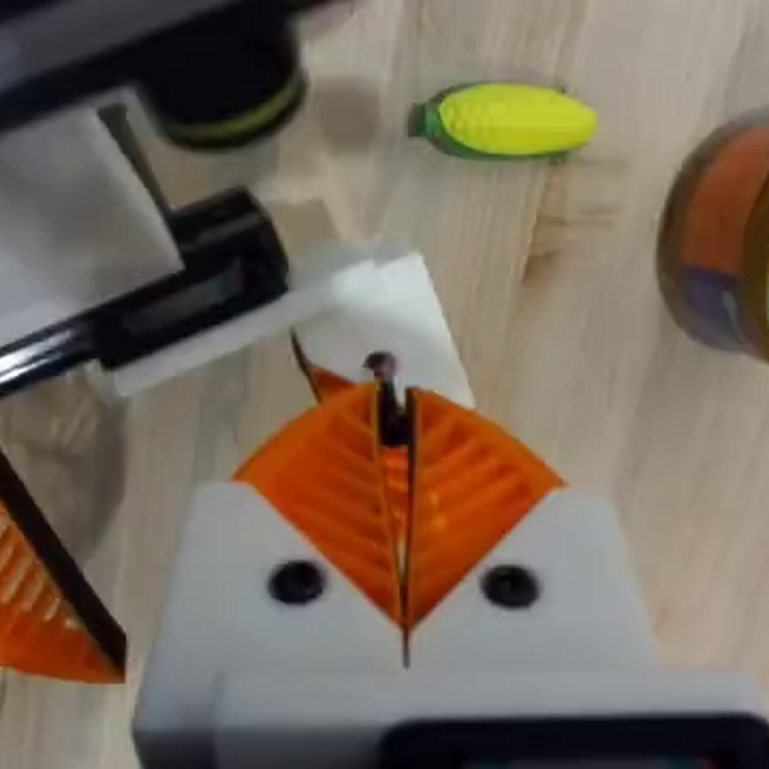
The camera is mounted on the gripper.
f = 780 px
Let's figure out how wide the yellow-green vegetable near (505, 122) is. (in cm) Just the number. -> 3.4
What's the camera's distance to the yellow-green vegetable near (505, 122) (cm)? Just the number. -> 35.9
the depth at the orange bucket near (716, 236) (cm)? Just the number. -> 37.7
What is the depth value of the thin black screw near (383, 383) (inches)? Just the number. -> 7.5
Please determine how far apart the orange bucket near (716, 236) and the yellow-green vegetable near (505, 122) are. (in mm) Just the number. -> 117
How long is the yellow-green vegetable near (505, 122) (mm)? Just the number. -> 89
